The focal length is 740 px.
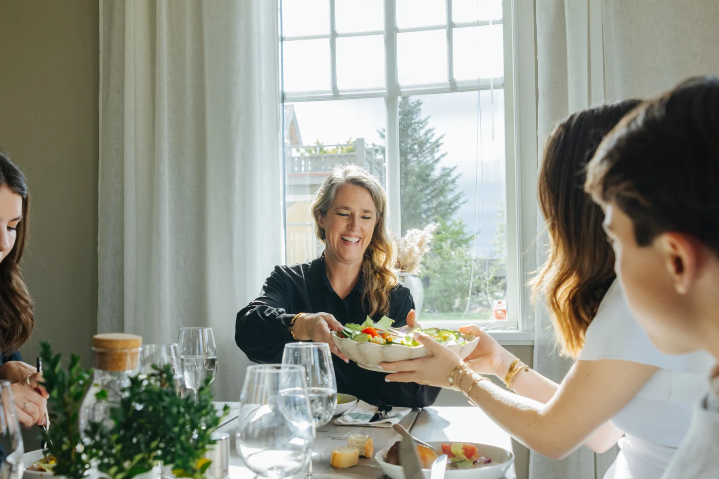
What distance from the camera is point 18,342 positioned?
1800 mm

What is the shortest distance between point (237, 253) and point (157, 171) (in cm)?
51

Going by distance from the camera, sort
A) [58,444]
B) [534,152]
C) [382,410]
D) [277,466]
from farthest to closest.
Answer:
[534,152]
[382,410]
[277,466]
[58,444]

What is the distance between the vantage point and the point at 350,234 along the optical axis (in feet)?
8.84

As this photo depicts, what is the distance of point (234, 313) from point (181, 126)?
0.88 m

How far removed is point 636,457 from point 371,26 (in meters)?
2.60

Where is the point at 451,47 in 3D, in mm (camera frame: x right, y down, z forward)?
(413, -869, 3427)

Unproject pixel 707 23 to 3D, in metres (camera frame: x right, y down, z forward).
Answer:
(1.33, -0.83, 2.96)

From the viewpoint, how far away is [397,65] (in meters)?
3.49

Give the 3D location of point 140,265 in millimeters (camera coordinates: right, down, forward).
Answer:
(-990, 116, 3295)

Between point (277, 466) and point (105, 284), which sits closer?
point (277, 466)

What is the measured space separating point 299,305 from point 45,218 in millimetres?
1549

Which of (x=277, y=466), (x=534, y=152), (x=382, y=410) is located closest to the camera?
(x=277, y=466)

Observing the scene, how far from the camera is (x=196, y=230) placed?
329 centimetres

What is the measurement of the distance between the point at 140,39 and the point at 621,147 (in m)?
3.03

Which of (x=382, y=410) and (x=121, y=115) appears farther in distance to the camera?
(x=121, y=115)

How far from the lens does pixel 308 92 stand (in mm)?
3546

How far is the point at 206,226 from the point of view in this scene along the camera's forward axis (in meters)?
3.25

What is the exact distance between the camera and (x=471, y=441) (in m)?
1.61

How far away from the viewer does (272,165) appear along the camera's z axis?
3.26 metres

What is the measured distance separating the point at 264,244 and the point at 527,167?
1163 millimetres

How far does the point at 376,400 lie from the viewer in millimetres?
2254

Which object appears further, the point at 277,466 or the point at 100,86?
the point at 100,86
